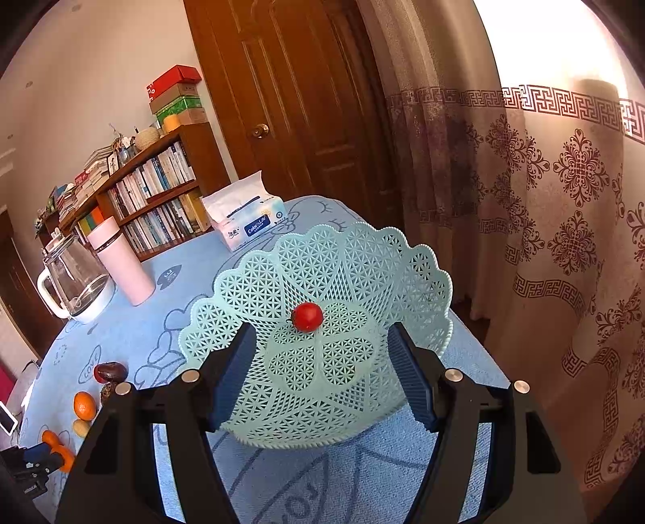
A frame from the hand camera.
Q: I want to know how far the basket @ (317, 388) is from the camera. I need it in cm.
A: around 17.4 cm
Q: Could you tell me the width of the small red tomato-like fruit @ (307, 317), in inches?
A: around 1.1 in
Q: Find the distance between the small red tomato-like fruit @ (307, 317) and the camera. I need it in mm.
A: around 214 mm
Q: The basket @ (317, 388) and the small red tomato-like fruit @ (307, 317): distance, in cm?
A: around 6.4 cm
